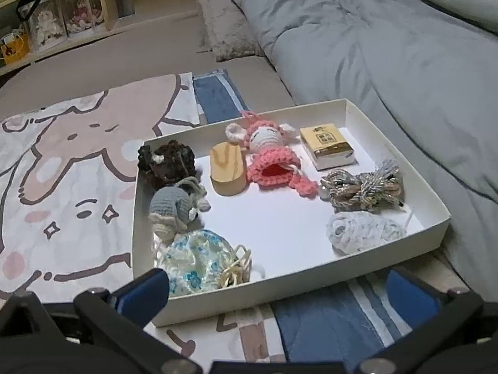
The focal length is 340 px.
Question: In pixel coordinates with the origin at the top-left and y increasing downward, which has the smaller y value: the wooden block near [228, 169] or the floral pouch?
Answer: The wooden block.

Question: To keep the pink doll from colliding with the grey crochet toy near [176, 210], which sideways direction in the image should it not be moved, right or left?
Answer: Left.

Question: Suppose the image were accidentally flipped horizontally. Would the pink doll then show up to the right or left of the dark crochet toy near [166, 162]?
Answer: Left.

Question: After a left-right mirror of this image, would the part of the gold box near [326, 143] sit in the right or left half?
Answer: Left.

